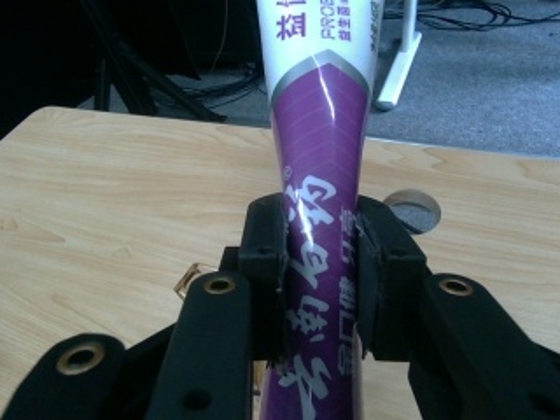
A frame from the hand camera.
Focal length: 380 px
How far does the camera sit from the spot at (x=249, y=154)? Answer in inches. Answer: Its depth is about 16.3 inches.
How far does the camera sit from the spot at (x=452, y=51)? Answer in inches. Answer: Its depth is about 59.2 inches.
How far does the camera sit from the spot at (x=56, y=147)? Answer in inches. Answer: Its depth is about 19.3 inches.
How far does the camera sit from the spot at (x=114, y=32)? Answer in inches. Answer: Its depth is about 51.2 inches.
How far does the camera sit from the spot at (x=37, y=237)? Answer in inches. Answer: Its depth is about 15.5 inches.
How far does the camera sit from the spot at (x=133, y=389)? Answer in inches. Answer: Its depth is about 2.5 inches.
